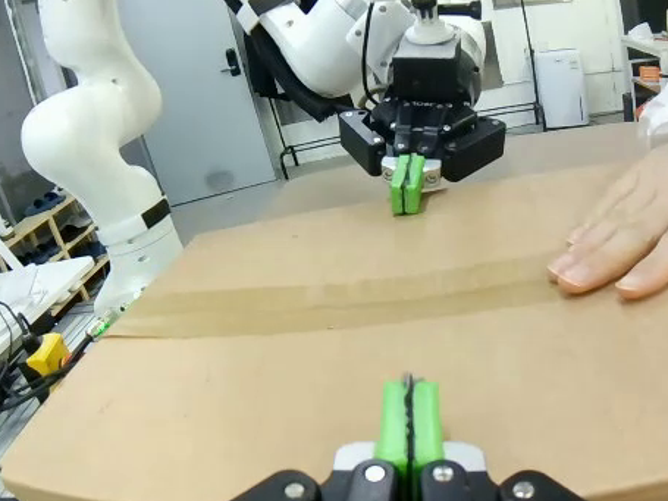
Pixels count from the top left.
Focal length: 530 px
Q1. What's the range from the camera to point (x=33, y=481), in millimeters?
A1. 166

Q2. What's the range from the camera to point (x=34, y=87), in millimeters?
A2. 3097

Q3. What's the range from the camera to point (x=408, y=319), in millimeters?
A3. 205

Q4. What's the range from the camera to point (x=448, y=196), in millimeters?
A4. 356

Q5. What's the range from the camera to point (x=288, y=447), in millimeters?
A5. 157

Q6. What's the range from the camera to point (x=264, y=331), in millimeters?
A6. 225

